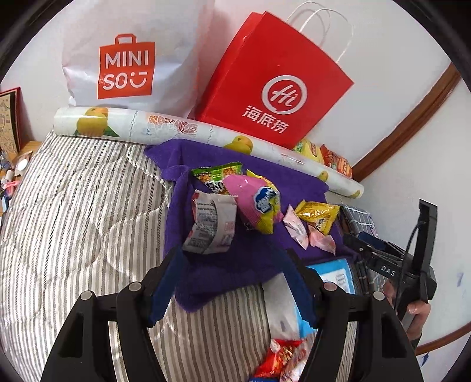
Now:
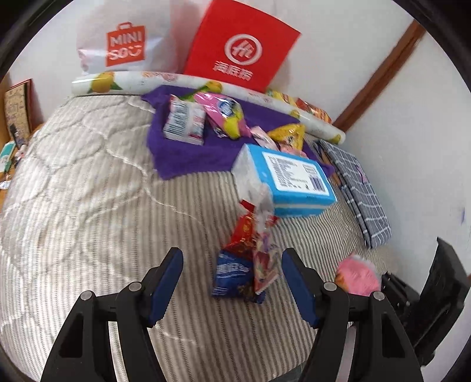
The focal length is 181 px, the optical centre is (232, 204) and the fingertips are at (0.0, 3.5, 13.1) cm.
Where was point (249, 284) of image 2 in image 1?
out of view
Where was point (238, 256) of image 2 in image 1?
[266, 377]
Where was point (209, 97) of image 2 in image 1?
[243, 184]
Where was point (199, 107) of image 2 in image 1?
[230, 201]
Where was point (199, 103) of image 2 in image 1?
[230, 193]
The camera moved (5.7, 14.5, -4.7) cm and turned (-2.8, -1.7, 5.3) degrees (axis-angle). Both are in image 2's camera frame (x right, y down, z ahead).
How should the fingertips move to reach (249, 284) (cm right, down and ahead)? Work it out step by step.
Same point in image 1: out of view, so can't triangulate
Depth by eye: about 17.8 cm
Right of the camera: about 1.8 cm
Down from the camera: about 8.5 cm
From the fingertips = (right, down, depth) - fingertips = (1.8, 8.5, 17.8) - (0.0, 3.5, 13.1) = (1.8, 5.0, 4.7) cm
Between the fingers? no
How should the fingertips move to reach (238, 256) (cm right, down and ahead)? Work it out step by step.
Same point in image 1: (266, 377)
Lens distortion: too large to triangulate
Depth by eye: about 19.4 cm
Right of the camera: about 0.7 cm
Down from the camera: about 5.8 cm
From the fingertips = (right, down, depth) - fingertips = (0.7, 5.8, 19.4) - (0.0, 3.5, 13.1) = (0.7, 2.3, 6.3) cm
Between the fingers? no
